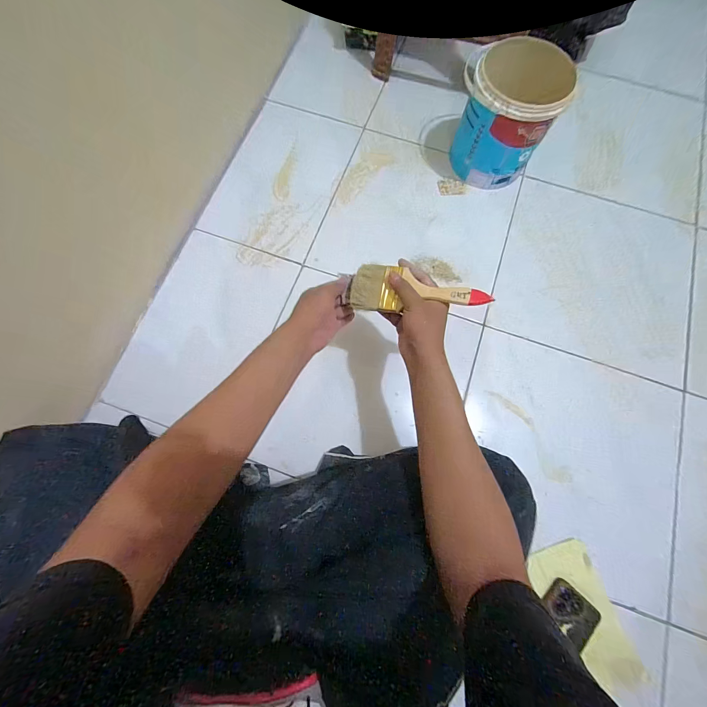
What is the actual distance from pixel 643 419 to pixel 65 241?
3.459 ft

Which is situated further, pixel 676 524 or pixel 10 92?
pixel 676 524

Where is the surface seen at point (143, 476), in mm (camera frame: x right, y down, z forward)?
(-183, 107, 267)

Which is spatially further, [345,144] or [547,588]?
[345,144]

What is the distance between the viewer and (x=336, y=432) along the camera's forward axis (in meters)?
0.573

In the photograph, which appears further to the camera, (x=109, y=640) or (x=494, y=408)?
(x=494, y=408)

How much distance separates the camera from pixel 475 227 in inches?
27.24

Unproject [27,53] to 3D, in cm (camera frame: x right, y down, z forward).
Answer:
(-42.1, -38.8, 39.7)

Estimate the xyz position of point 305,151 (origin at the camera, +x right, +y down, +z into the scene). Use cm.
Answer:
(-11.2, -47.2, 71.7)

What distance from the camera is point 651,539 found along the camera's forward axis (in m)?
0.534

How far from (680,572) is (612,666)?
0.197m

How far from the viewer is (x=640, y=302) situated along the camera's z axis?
63.9 cm

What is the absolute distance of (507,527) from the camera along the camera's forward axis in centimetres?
33.6

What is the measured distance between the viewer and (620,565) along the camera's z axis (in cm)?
55.2

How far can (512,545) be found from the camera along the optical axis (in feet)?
1.069

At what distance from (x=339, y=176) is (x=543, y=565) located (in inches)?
33.96

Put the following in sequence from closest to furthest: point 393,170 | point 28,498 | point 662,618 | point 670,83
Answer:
point 28,498 → point 662,618 → point 393,170 → point 670,83

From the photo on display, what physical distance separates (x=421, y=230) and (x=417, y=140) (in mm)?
250

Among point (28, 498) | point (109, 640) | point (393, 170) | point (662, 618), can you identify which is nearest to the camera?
point (109, 640)

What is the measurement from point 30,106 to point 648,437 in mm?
1108

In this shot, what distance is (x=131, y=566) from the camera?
0.245 meters

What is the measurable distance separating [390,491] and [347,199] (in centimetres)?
61.1

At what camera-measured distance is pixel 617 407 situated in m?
0.598
